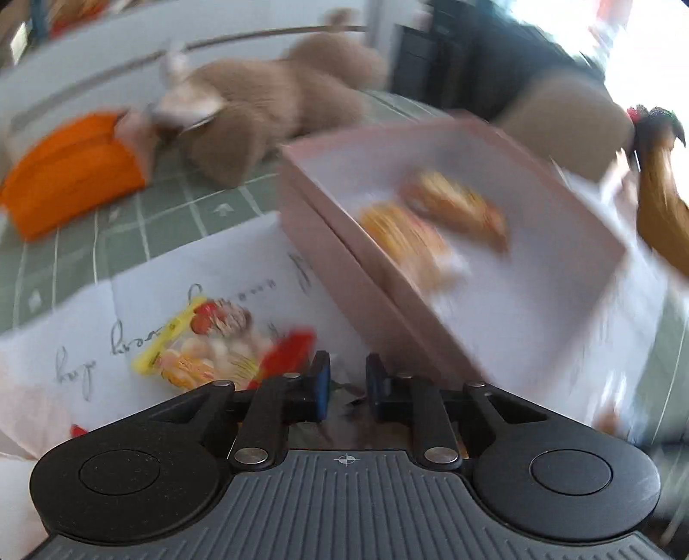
**Question:** Say the depth of the point at [215, 23]. Tell me briefly.
**Answer:** Approximately 68.1 centimetres.

**Question:** Can you estimate how far the point at [308, 437] is from the point at [146, 368]? Tell me briefly.
**Answer:** About 10.2 centimetres.

**Question:** Along the viewing direction, how far away is the point at [146, 368]? Tell me briefly.
**Answer:** Close to 15.8 centimetres.

**Question:** The point at [139, 263] and the point at [416, 455]: which one is nearer to the camera? Answer in a sentence.
**Answer:** The point at [416, 455] is closer to the camera.

